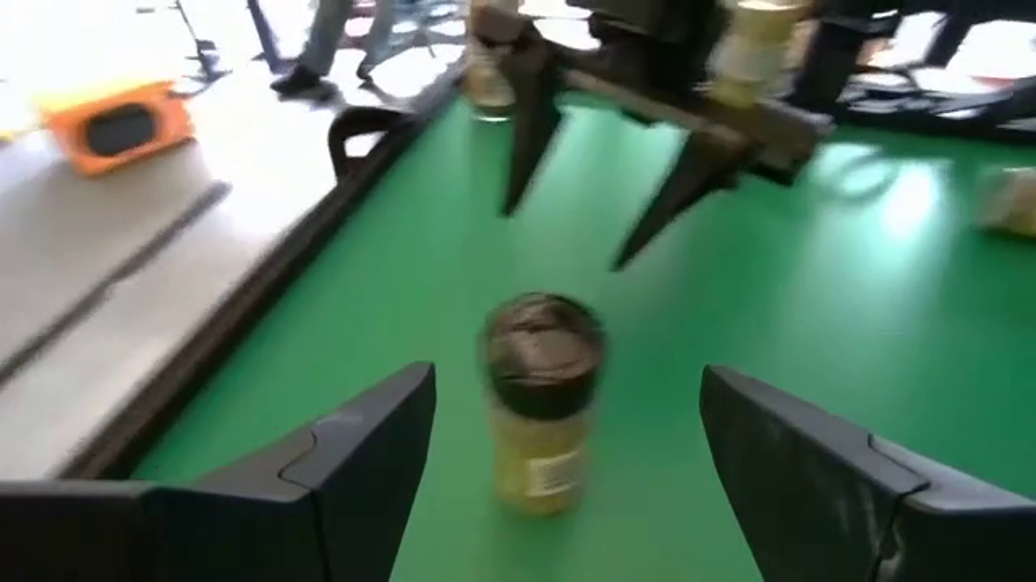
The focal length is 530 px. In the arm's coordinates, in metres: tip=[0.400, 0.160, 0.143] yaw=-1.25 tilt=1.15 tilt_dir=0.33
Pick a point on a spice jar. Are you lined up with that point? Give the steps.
Spice jar: pixel (544, 338)
Where the gripper would land if lowered straight down: below the picture
Gap right in the picture ≈ -0.005 m
Gap up in the picture ≈ 0.051 m
Picture right, in the arm's axes = (cos(yaw), sin(yaw)) = (cos(-1.25), sin(-1.25)) = (0.315, -0.949)
Picture up, in the arm's axes = (-sin(yaw), cos(yaw)) = (0.949, 0.315)
Move = gap right × picture right + gap up × picture up = -0.005 × (0.315, -0.949) + 0.051 × (0.949, 0.315) = (0.047, 0.021) m
New position = tip + move = (0.400, 0.160) + (0.047, 0.021) = (0.447, 0.181) m
Distance to move = √(0.047² + 0.021²) = 0.051 m
Lined up (within 0.02 m)? 0.051 ≥ 0.02, so no
